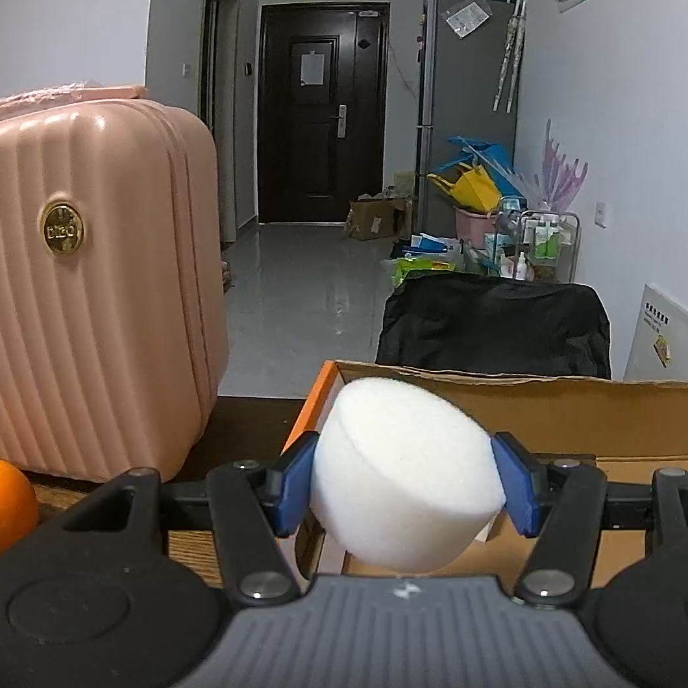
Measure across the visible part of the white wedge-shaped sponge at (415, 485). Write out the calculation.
Physical size ~ 5.1 cm
Endpoints: (318, 440), (489, 520)
Size in the image = sqrt((489 - 318)**2 + (520 - 440)**2) = 189 px
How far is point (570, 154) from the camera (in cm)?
186.5
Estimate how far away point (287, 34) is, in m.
3.770
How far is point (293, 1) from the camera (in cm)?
359.1
